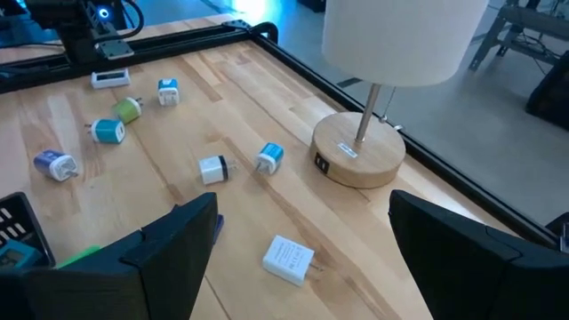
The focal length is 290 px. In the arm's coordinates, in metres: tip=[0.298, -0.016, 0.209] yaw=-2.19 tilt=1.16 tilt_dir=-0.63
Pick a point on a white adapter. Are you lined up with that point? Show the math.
White adapter: pixel (287, 258)
Spot straight below the gripper: below the picture
Offset right in the picture ≈ -0.001 m
Offset up in the picture ≈ 0.082 m
Picture right, in the arm's axes = (cos(yaw), sin(yaw)) = (cos(-2.19), sin(-2.19)) = (-0.580, -0.814)
Picture up, in the arm's axes = (-sin(yaw), cos(yaw)) = (0.814, -0.580)
Move = offset right * picture right + offset up * picture up = -0.001 * (-0.580, -0.814) + 0.082 * (0.814, -0.580) = (0.067, -0.047) m
Target = tip + move = (0.298, -0.016) + (0.067, -0.047) = (0.365, -0.063) m
Distance to move = sqrt(0.067^2 + (-0.047)^2) = 0.082 m
Lined up (within 0.02 m)? 0.082 >= 0.02, so no
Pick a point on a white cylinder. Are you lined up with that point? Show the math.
White cylinder: pixel (397, 40)
Spot straight below the gripper: below the picture
Offset right in the picture ≈ 0.094 m
Offset up in the picture ≈ 0.197 m
Picture right, in the arm's axes = (cos(yaw), sin(yaw)) = (cos(-2.19), sin(-2.19)) = (-0.580, -0.814)
Picture up, in the arm's axes = (-sin(yaw), cos(yaw)) = (0.814, -0.580)
Move = offset right * picture right + offset up * picture up = 0.094 * (-0.580, -0.814) + 0.197 * (0.814, -0.580) = (0.106, -0.191) m
Target = tip + move = (0.298, -0.016) + (0.106, -0.191) = (0.404, -0.207) m
Distance to move = sqrt(0.106^2 + (-0.191)^2) = 0.218 m
Lined up (within 0.02 m)? 0.218 >= 0.02, so no
